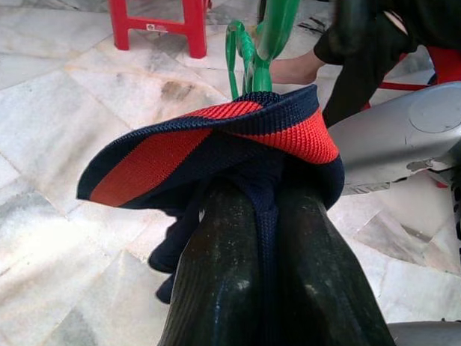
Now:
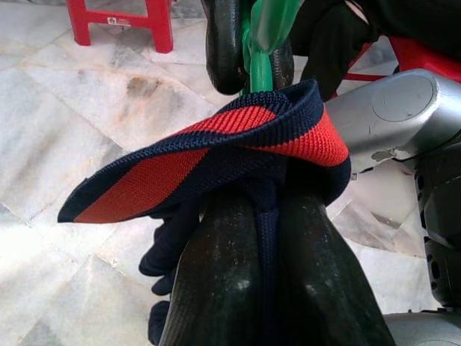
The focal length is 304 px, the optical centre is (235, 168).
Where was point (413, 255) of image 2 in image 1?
[444, 270]
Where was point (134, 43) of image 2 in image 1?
[169, 48]
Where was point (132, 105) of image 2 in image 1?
[165, 108]
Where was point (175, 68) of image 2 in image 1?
[208, 73]
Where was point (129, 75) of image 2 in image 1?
[163, 79]
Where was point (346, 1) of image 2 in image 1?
[386, 12]
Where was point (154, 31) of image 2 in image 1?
[189, 37]
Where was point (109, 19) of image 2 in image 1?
[148, 25]
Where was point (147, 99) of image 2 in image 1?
[180, 103]
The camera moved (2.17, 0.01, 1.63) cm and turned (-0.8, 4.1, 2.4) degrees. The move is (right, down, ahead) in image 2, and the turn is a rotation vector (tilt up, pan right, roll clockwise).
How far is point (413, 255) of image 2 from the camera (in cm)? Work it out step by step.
Match in image 1: (444, 270)
Lens distortion: small
Without the rotation = (444, 270) rotated by (0.8, -4.1, -2.4) degrees = (416, 253)
Disparity in x = 416 - 413 = 3 px, too small to triangulate
Depth by eye: about 98.4 cm
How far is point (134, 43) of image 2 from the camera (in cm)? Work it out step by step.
Match in image 1: (169, 48)
Lens distortion: small
Without the rotation = (169, 48) rotated by (0.8, -4.1, -2.4) degrees = (140, 44)
Disparity in x = 140 - 134 = 6 px, too small to triangulate
Depth by eye: about 111.6 cm
